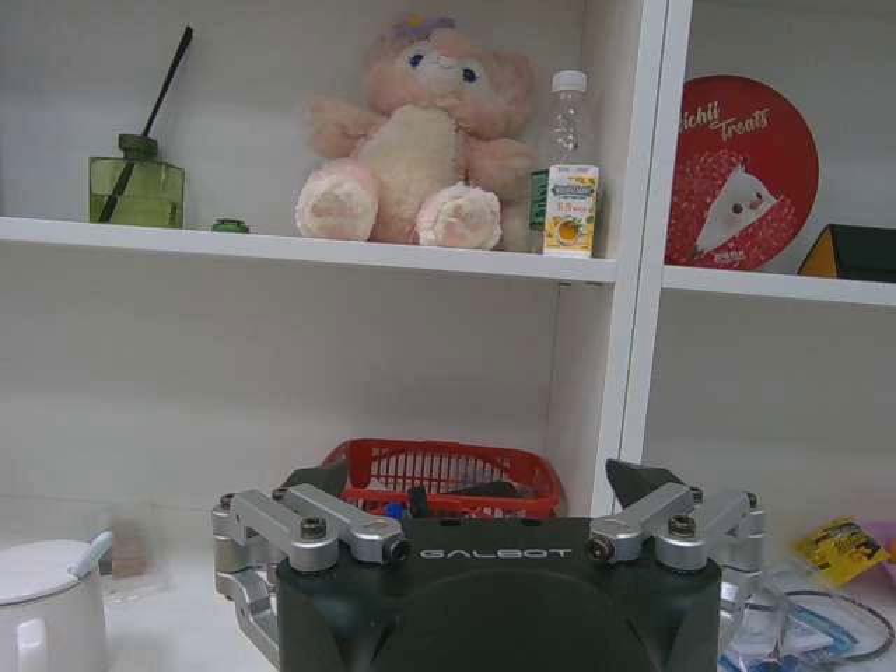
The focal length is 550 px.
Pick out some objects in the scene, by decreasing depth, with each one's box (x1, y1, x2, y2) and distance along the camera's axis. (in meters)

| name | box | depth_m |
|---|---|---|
| red plastic basket | [325, 438, 563, 518] | 0.687 |
| green glass diffuser bottle | [90, 134, 185, 228] | 0.628 |
| green bottle cap | [118, 134, 158, 160] | 0.623 |
| yellow snack bag | [794, 517, 889, 587] | 0.617 |
| green bottle cap | [211, 218, 249, 234] | 0.571 |
| black and yellow box | [799, 224, 896, 283] | 0.570 |
| pink plush toy | [295, 18, 532, 251] | 0.544 |
| clear plastic bottle | [529, 70, 595, 253] | 0.506 |
| clear plastic bag | [718, 568, 893, 672] | 0.497 |
| small juice carton | [543, 165, 599, 258] | 0.464 |
| white mug | [0, 540, 108, 672] | 0.364 |

